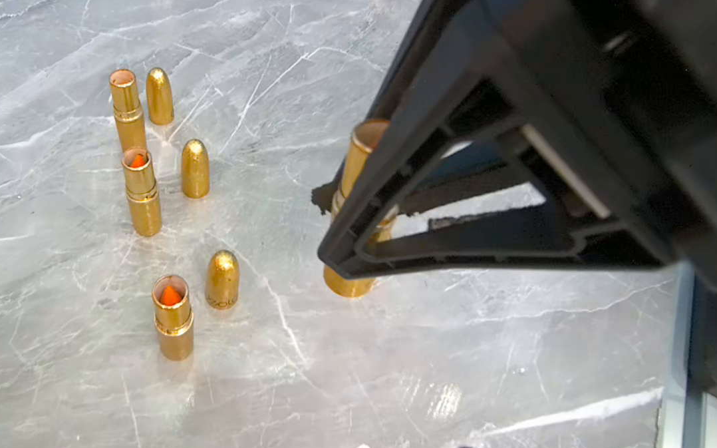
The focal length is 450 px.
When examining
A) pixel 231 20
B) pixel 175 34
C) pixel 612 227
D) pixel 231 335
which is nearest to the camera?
pixel 612 227

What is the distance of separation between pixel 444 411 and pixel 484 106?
0.635ft

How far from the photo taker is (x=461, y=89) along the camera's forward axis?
9.4 centimetres

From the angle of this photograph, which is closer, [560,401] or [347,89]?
[560,401]

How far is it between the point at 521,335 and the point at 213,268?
0.596 feet

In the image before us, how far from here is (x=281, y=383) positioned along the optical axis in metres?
0.236

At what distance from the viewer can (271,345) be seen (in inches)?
9.63

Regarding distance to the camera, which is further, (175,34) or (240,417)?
(175,34)

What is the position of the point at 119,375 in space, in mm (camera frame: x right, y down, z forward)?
(-123, 75, 210)

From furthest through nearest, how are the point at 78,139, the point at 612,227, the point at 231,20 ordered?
1. the point at 231,20
2. the point at 78,139
3. the point at 612,227

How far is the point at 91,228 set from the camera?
0.817 ft

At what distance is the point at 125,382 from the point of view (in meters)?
0.210

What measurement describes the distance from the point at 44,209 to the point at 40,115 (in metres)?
0.085

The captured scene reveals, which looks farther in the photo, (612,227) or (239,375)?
(239,375)

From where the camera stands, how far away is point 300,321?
25.8cm

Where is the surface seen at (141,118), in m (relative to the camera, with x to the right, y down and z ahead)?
(-0.141, -0.065, 0.267)

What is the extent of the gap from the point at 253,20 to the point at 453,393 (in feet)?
1.093

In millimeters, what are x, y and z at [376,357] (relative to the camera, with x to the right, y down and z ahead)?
(7, 69, 260)

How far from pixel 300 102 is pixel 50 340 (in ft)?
0.796

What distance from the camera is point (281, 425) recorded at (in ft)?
0.736

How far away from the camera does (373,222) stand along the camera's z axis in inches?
4.97

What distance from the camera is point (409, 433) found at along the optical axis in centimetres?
24.3

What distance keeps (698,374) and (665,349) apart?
0.017 m
